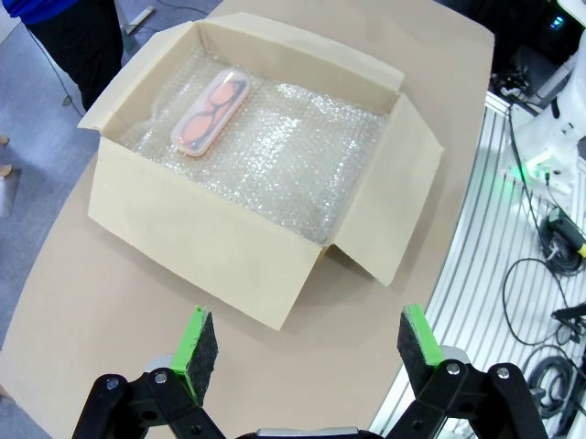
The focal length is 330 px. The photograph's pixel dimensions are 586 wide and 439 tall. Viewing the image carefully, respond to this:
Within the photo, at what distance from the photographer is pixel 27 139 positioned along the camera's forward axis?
59.73 inches

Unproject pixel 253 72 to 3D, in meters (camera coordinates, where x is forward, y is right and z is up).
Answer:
(0.530, -0.068, 0.263)

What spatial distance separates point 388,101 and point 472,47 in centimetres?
37.6

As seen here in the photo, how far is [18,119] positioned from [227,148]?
2.08 m

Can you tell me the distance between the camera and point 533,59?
1627 mm

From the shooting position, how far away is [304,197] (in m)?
0.48

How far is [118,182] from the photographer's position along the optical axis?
1.348 ft

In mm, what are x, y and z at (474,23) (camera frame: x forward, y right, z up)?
(637, 461, 510)

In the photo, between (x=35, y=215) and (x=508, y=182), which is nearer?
(x=508, y=182)

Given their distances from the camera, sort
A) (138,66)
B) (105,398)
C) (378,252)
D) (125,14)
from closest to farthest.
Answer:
1. (105,398)
2. (378,252)
3. (138,66)
4. (125,14)

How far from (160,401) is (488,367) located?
687mm

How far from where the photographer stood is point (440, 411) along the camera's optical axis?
0.07 m

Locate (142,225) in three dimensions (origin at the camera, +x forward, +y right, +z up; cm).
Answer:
(41.9, -20.4, -0.1)

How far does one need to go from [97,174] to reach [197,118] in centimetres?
17.7

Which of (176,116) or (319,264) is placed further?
(176,116)

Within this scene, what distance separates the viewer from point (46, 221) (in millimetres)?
1385

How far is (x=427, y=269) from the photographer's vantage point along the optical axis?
0.47 metres

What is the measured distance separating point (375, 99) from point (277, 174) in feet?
0.62

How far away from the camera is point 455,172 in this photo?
0.51 meters

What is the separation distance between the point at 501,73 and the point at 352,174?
1.80m

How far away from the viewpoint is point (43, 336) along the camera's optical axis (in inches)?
16.32

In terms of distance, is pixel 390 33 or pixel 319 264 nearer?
pixel 319 264

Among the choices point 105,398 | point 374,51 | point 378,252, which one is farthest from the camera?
point 374,51
